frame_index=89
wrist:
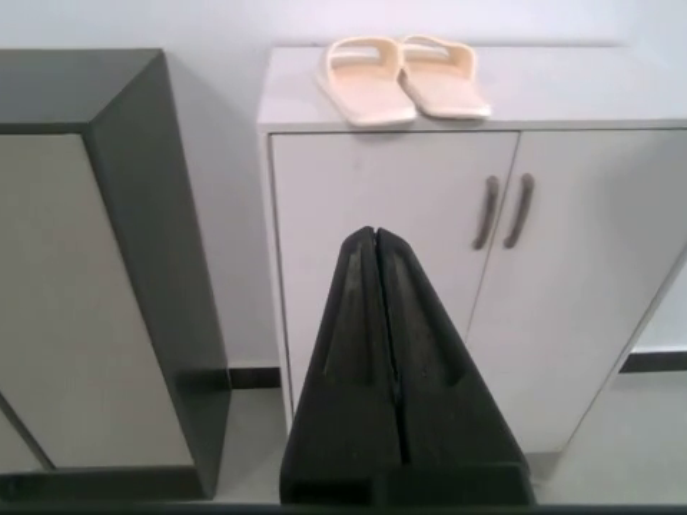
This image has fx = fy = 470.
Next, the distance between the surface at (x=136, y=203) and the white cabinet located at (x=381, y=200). approximately 27.0 centimetres
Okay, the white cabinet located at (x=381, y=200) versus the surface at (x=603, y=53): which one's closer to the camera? the white cabinet located at (x=381, y=200)
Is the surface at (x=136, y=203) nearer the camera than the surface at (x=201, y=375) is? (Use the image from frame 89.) yes
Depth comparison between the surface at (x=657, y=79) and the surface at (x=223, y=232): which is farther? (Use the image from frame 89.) the surface at (x=223, y=232)
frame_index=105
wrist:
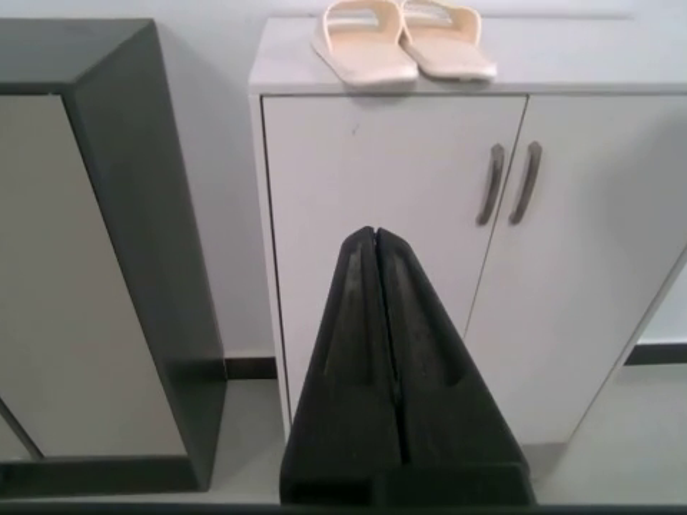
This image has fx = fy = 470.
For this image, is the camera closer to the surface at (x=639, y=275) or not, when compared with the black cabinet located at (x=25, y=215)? no
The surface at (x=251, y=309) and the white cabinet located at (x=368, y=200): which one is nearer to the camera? the white cabinet located at (x=368, y=200)
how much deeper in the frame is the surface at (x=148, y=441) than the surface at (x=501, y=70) approximately 27.3 centimetres
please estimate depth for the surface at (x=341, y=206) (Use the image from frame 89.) approximately 46.1 centimetres
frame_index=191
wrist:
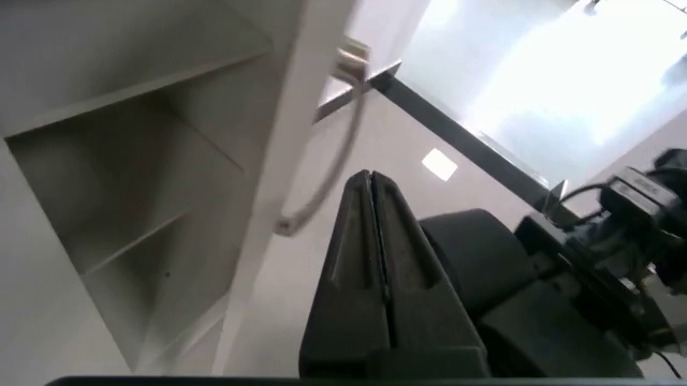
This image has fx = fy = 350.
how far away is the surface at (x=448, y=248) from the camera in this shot approximately 28.5 centimetres
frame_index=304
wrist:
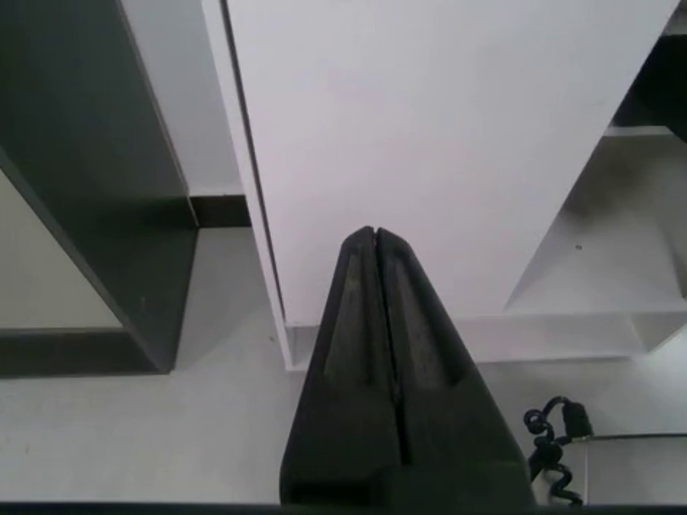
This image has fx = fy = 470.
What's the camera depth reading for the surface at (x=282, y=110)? approximately 28.5 centimetres
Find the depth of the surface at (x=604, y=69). approximately 27.4 centimetres
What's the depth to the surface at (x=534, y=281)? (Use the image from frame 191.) approximately 29.7 centimetres
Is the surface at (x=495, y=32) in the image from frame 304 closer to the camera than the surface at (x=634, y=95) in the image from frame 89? yes
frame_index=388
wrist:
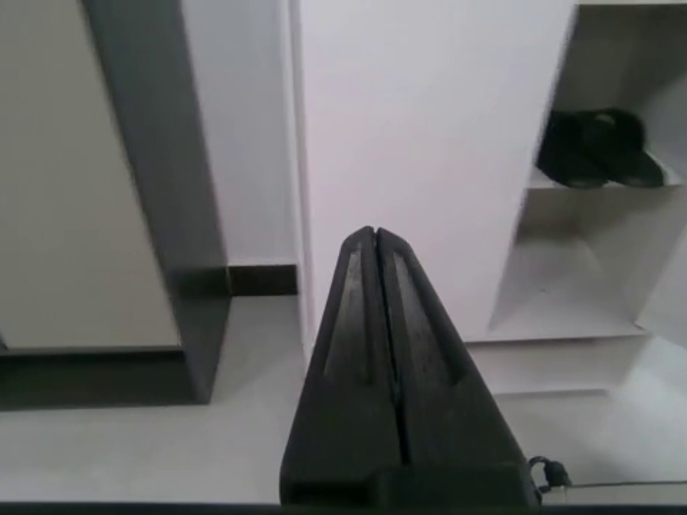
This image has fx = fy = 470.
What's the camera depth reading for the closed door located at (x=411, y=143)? approximately 45.0 centimetres
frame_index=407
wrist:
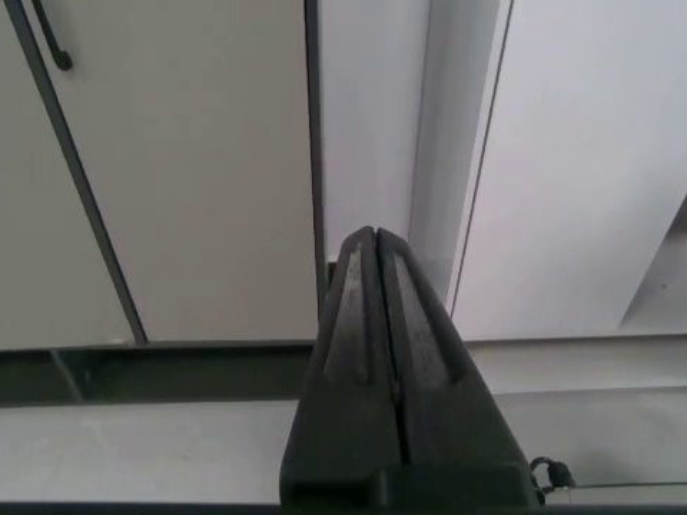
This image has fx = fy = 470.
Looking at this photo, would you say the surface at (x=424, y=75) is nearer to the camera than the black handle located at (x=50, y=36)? no
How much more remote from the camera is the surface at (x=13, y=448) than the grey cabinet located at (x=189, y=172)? approximately 14.9 centimetres
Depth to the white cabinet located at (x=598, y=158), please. approximately 46.9 centimetres
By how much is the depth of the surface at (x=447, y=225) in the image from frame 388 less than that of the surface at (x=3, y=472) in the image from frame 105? 27.3 centimetres
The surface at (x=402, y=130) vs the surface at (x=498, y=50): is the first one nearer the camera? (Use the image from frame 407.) no
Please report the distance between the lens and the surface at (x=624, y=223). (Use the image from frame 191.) approximately 28.2 centimetres
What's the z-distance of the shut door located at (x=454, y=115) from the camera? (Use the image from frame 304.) approximately 29.3 centimetres
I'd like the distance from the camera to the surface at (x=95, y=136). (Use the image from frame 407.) approximately 45.2 centimetres
